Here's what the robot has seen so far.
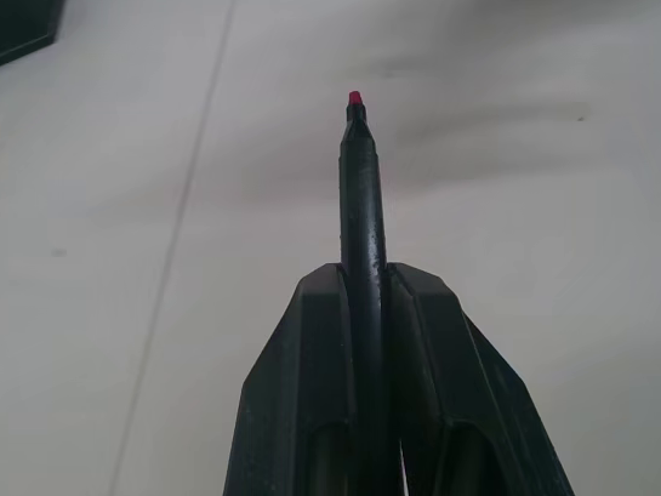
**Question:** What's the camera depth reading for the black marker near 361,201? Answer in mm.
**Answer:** 101 millimetres.

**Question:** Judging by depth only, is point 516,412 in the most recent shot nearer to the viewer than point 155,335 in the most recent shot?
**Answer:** Yes.

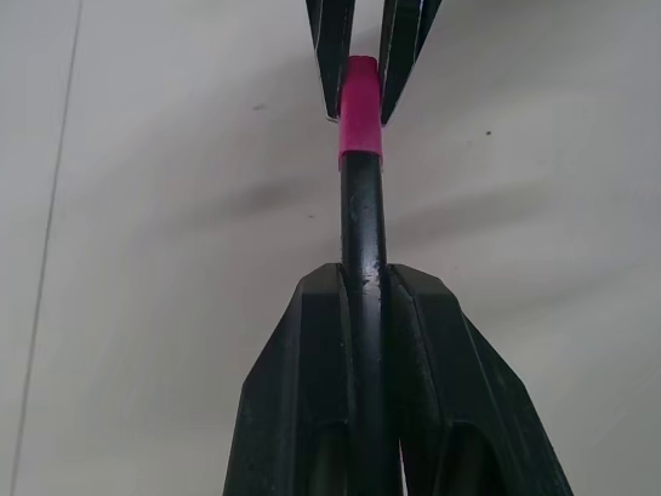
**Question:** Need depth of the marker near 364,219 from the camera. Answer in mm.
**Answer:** 97 millimetres.

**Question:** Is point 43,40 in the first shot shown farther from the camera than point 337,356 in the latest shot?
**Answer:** Yes.

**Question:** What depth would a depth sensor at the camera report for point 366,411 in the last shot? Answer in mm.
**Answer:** 76 millimetres.

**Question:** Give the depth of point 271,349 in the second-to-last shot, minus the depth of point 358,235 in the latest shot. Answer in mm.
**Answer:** -24 millimetres.

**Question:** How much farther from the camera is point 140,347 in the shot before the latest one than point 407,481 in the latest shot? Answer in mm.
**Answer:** 187 millimetres.

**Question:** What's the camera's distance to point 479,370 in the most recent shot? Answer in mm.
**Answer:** 66 millimetres.

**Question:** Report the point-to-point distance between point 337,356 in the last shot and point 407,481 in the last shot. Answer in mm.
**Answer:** 23 millimetres.

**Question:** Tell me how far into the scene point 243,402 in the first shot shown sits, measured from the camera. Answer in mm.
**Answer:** 66 millimetres.

